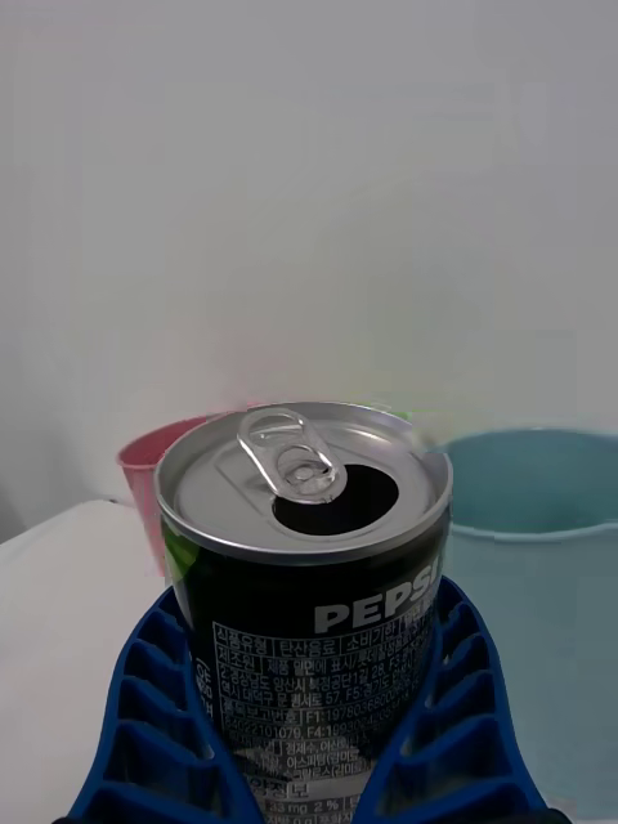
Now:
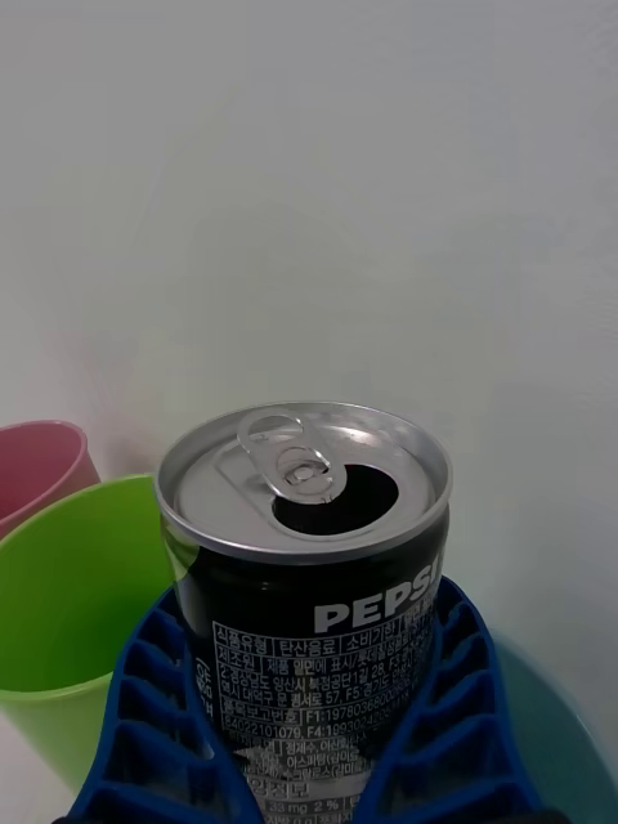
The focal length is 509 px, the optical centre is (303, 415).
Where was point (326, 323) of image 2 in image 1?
[435, 302]
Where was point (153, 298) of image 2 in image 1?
[313, 309]
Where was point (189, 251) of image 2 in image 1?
[345, 273]
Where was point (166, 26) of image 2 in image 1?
[345, 156]
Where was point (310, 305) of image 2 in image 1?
[426, 292]
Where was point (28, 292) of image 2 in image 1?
[198, 329]
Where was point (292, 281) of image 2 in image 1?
[414, 280]
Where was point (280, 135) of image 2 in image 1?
[410, 202]
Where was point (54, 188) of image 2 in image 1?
[245, 251]
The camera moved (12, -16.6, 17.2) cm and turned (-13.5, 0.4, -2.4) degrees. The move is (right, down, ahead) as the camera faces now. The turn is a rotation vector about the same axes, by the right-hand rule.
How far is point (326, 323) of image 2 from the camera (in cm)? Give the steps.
Match in image 1: (435, 302)
Lens distortion: small
Without the rotation = (435, 302) rotated by (13.5, -0.4, 2.4) degrees = (450, 173)
Parallax in y = 173 - 323 = -150 px
Pixels from centre = 173 - 415 = -242 px
Depth = (focal length * move down - pixels from centre * move ahead) / parallax = (509 * (-16.6) - (-242) * 17.2) / (-150) = (-8449.4 - (-4162.4)) / (-150) = -4287 / (-150) = 28.6 cm
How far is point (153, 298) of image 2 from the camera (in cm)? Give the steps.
Match in image 1: (313, 309)
Lens distortion: small
Without the rotation = (313, 309) rotated by (13.5, -0.4, 2.4) degrees = (318, 175)
Parallax in x = 318 - 153 = 165 px
Pixels from centre = 318 - 303 = 15 px
Depth = (focal length * move right - pixels from centre * move ahead) / parallax = (509 * 12 - 15 * 17.2) / 165 = (6108 - 258) / 165 = 5850 / 165 = 35.5 cm
